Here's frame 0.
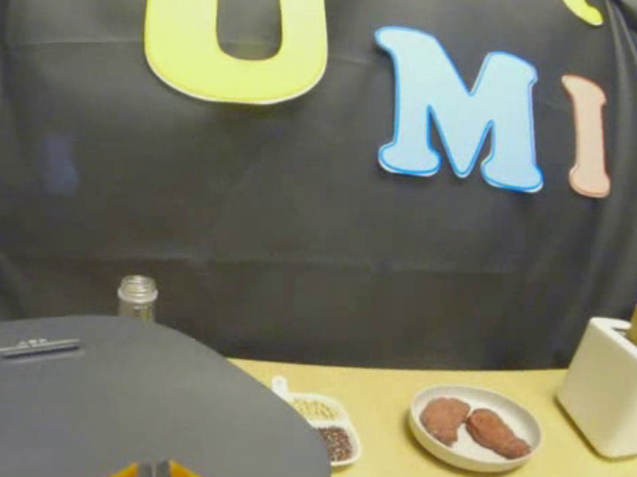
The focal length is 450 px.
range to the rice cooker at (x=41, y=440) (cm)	14.2
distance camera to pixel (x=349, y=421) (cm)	52.7
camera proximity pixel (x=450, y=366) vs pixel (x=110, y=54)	pixel (x=110, y=54)
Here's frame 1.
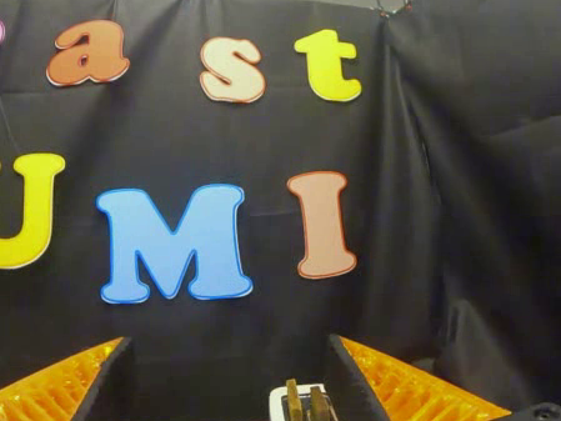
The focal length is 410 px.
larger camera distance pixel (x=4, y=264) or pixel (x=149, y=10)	pixel (x=149, y=10)
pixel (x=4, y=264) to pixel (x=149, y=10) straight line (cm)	95.5
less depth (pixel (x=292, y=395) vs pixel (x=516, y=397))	pixel (x=292, y=395)
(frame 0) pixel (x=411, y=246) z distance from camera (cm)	73.9
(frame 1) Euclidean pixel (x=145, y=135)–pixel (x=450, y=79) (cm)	88.9
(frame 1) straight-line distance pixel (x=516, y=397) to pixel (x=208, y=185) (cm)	102.8
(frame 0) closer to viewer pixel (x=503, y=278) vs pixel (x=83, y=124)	pixel (x=83, y=124)
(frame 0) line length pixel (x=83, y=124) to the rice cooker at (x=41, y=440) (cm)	59.9
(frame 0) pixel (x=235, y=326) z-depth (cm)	69.7
